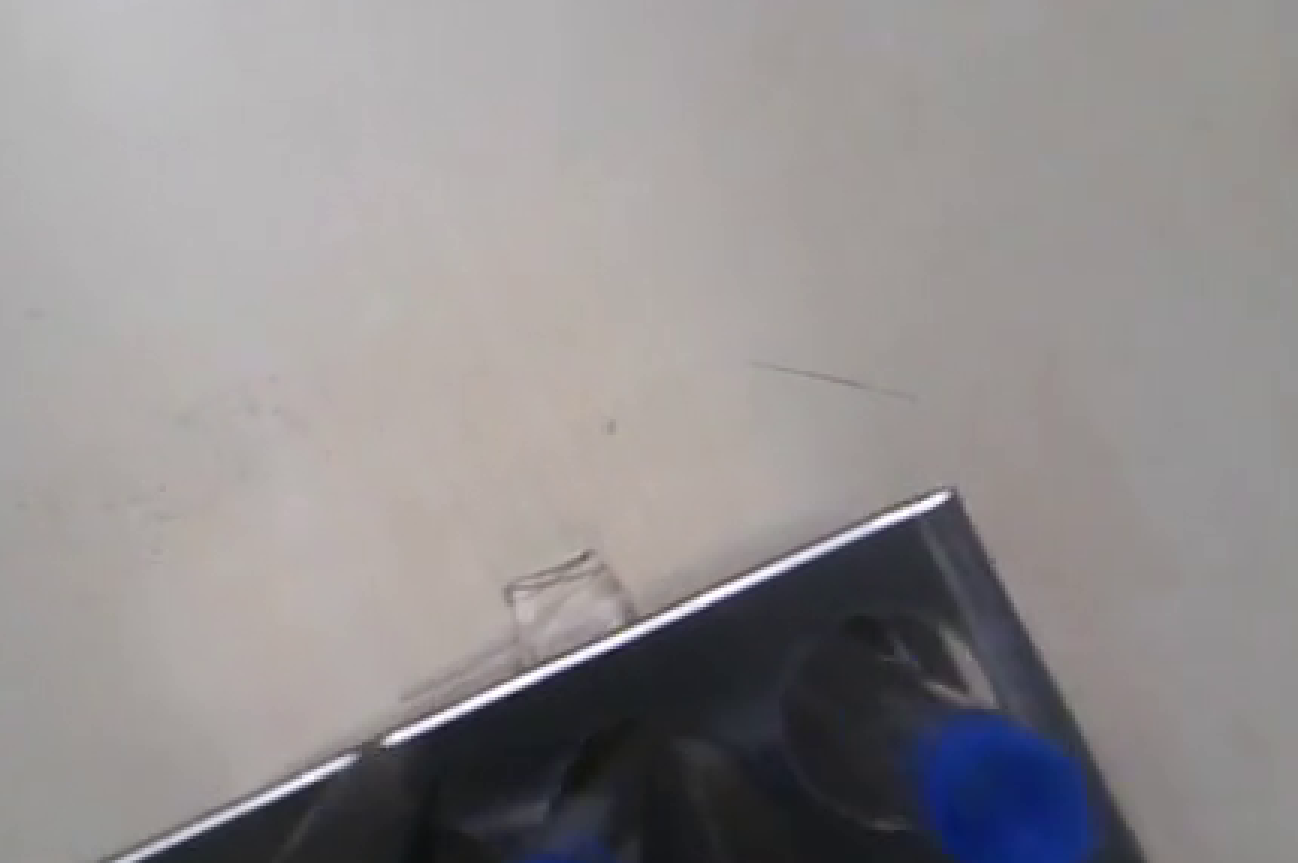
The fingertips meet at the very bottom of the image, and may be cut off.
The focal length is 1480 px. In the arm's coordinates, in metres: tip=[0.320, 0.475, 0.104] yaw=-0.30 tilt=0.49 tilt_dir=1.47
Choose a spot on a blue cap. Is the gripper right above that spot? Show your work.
Blue cap: pixel (1000, 795)
Going straight down, the gripper lands at: (569, 812)
Error right in the image ≈ 0.035 m
Error up in the image ≈ 0.006 m
Image right, in the arm's axes = (cos(yaw), sin(yaw)) = (cos(-0.30), sin(-0.30)) = (0.955, -0.296)
Image up, in the arm's axes = (-sin(yaw), cos(yaw)) = (0.296, 0.955)
Move = error right × image right + error up × image up = 0.035 × (0.955, -0.296) + 0.006 × (0.296, 0.955) = (0.035, -0.005) m
Goal = tip + move = (0.320, 0.475) + (0.035, -0.005) = (0.355, 0.470) m
Distance to move = √(0.035² + (-0.005)²) = 0.035 m
Lined up (within 0.02 m)? 0.035 ≥ 0.02, so no
